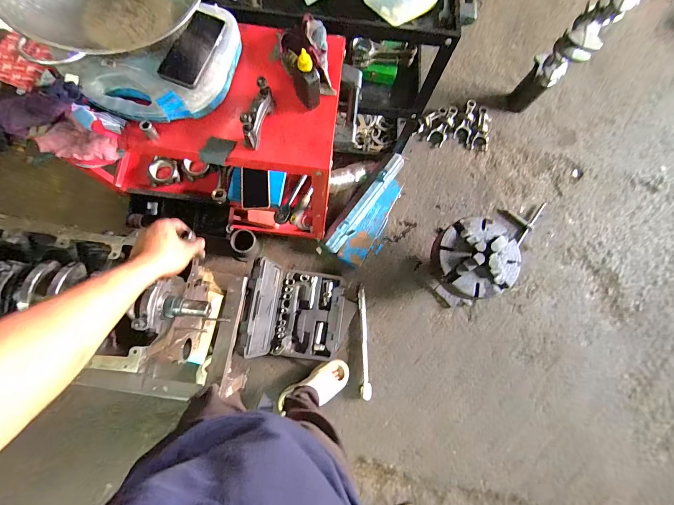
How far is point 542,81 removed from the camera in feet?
4.344

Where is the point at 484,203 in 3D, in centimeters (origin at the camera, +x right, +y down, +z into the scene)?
(68.2, -22.7, 148.3)

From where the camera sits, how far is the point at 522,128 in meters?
1.557

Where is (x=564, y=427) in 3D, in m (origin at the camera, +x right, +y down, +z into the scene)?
(0.919, 0.708, 1.296)

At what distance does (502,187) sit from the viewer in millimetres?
1510

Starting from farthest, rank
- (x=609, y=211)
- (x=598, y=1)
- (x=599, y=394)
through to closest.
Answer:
(x=609, y=211), (x=599, y=394), (x=598, y=1)

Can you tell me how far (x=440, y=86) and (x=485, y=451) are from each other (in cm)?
160.5

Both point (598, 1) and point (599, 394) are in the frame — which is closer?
point (598, 1)

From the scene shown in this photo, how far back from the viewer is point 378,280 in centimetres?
135.1

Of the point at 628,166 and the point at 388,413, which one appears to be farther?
the point at 628,166

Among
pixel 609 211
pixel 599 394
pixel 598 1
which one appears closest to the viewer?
pixel 598 1

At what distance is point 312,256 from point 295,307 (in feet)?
0.765

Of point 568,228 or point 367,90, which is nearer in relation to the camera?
point 367,90

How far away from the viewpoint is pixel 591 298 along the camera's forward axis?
1.430 m

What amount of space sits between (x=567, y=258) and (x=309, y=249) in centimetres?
116.2

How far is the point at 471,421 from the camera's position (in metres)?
1.286

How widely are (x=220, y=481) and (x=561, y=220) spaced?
1678 millimetres

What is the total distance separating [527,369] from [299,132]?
1321 millimetres

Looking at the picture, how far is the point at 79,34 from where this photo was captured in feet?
2.050

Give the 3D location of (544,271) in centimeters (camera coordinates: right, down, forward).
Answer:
(91.9, 8.6, 142.4)

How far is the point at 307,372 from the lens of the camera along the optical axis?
1.272 meters

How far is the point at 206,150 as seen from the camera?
668mm

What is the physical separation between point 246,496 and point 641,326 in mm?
1856
